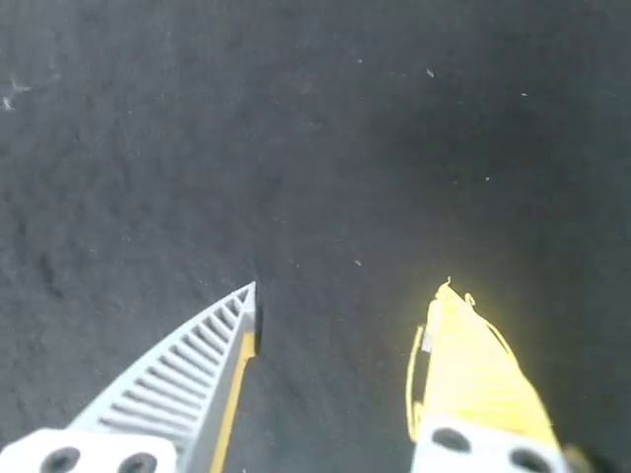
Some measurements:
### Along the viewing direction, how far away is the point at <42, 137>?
257 millimetres

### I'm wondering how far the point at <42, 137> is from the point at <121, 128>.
47 millimetres

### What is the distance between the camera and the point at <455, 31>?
239 millimetres

